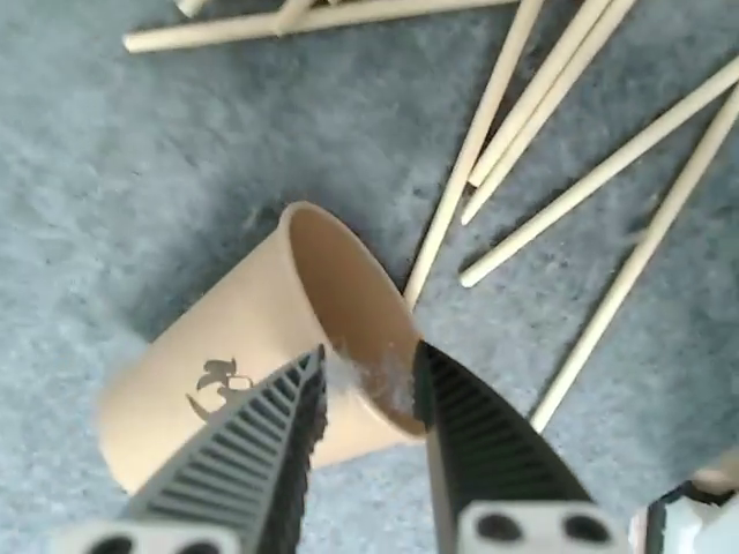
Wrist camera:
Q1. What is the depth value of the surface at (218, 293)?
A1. around 15.9 centimetres

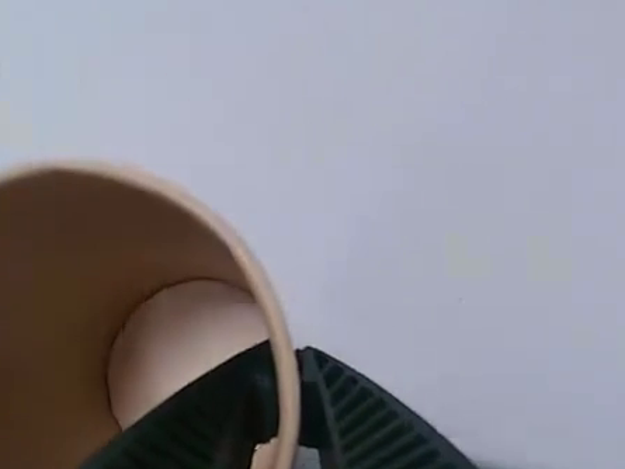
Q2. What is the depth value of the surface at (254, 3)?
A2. around 28.9 centimetres

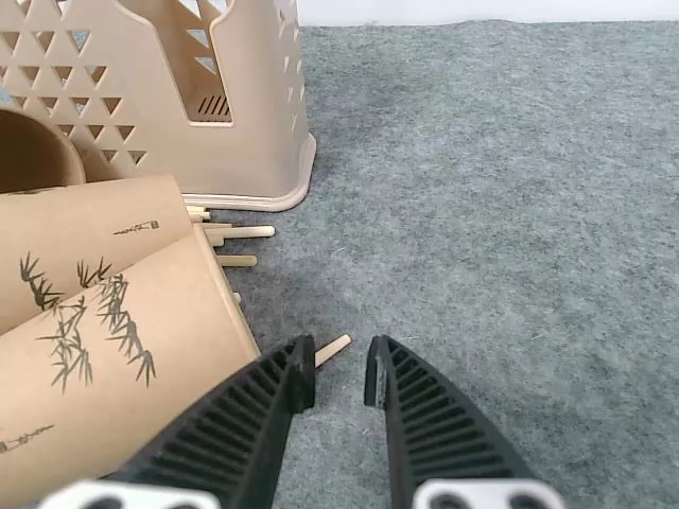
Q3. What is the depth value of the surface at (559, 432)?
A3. around 19.0 centimetres

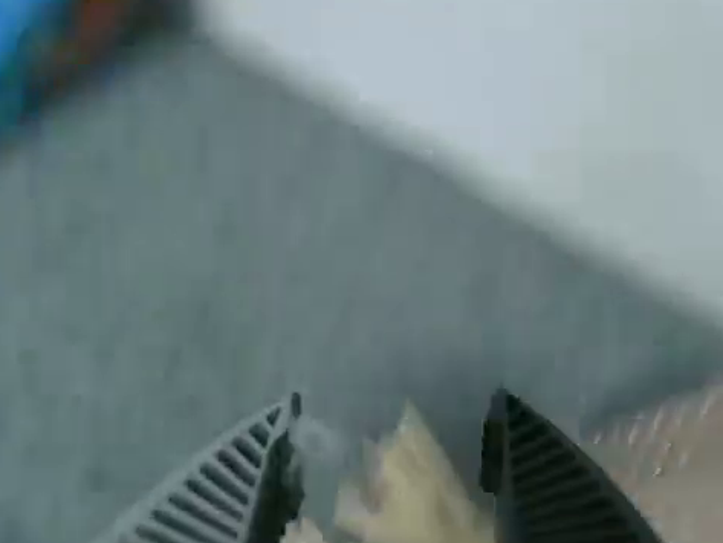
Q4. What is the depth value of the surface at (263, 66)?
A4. around 46.0 centimetres

